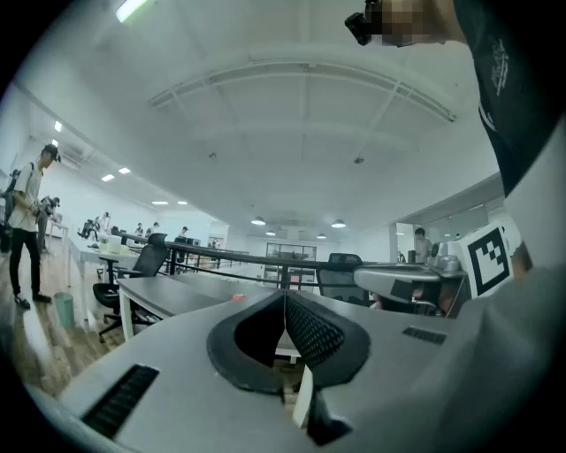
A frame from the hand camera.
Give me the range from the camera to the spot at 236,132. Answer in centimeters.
Approx. 258.2 centimeters
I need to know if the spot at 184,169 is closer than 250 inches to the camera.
Yes
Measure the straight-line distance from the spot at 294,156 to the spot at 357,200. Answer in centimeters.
Approx. 296.2 centimeters
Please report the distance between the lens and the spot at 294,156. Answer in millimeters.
Approx. 3220 millimeters
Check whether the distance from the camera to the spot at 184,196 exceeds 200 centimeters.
Yes
